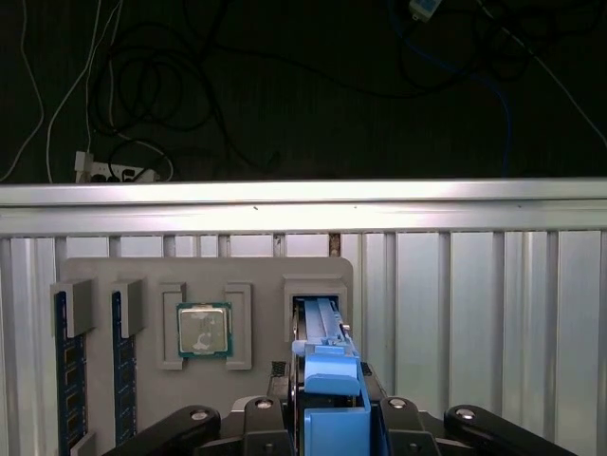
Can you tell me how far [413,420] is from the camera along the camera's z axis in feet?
0.325

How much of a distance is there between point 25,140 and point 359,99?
39.53 inches

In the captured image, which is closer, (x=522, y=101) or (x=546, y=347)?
(x=546, y=347)

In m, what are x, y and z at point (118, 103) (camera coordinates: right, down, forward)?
(-0.547, -0.383, 1.098)

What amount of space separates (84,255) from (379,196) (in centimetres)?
21.7

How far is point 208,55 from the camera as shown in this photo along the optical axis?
108.3 centimetres

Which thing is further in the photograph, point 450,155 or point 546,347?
point 450,155

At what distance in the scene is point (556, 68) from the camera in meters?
1.085

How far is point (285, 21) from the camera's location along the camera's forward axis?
107.5 centimetres

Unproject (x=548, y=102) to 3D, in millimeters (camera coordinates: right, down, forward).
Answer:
(721, -385, 1091)

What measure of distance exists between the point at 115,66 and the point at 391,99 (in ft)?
2.677

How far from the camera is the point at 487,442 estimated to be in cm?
9.5

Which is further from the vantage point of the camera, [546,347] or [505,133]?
[505,133]

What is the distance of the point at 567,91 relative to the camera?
1.090 meters

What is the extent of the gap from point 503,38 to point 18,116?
1.450 meters

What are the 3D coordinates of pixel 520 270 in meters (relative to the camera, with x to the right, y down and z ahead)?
(0.159, 0.027, 0.273)

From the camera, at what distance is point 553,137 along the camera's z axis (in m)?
1.097

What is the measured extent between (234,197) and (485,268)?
0.621ft

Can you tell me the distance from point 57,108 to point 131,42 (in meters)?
0.297

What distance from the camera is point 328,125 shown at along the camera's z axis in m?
1.090

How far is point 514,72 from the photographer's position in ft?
3.561
